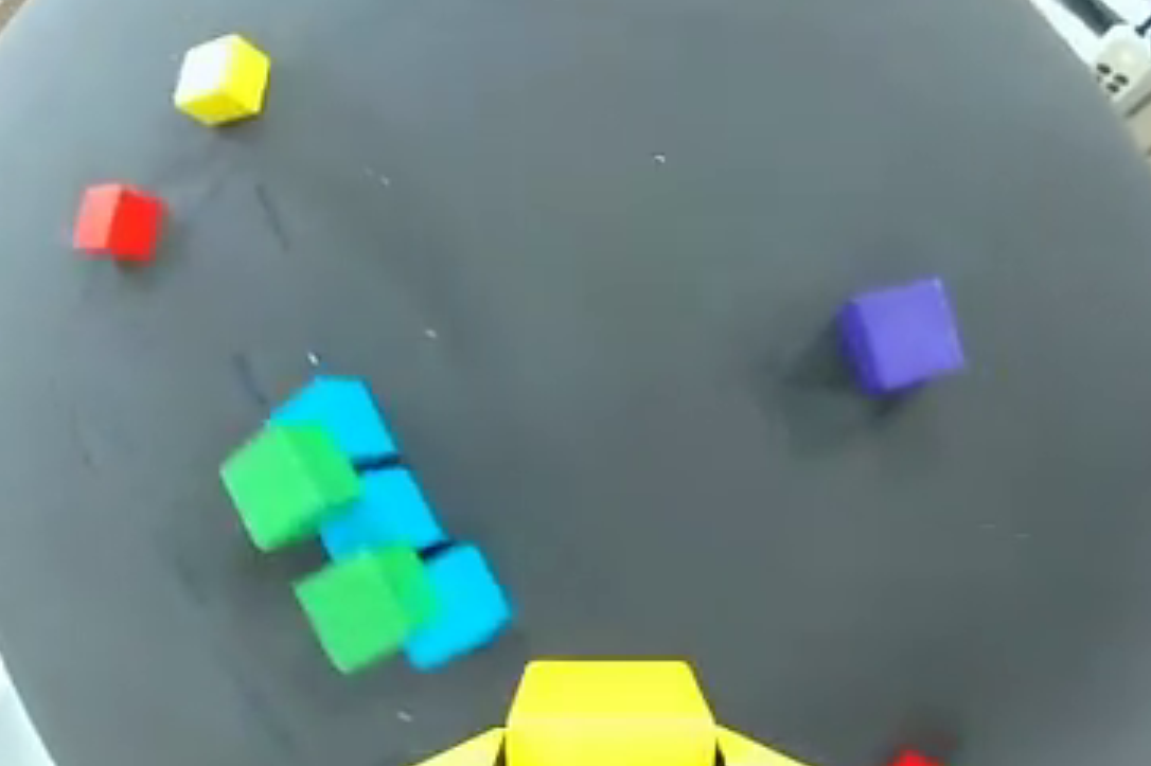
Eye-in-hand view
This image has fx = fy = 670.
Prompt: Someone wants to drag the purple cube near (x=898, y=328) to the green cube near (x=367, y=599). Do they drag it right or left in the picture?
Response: left

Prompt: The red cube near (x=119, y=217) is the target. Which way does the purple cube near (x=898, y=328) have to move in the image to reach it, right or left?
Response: left

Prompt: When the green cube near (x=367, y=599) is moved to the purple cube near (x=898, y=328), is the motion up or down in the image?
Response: up

